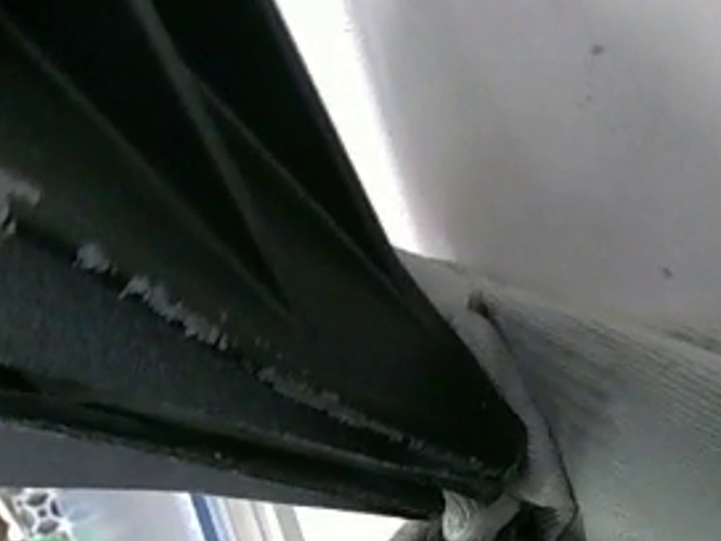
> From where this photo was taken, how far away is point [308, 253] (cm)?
It's about 11.9 centimeters away.
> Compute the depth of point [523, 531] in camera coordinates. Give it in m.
Depth: 0.129 meters.
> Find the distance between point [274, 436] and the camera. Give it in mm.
That's 105 millimeters.
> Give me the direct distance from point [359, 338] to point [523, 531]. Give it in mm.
The distance is about 36 millimeters.
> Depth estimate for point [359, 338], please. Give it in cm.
11.5 centimeters.
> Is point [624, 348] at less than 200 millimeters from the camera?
Yep
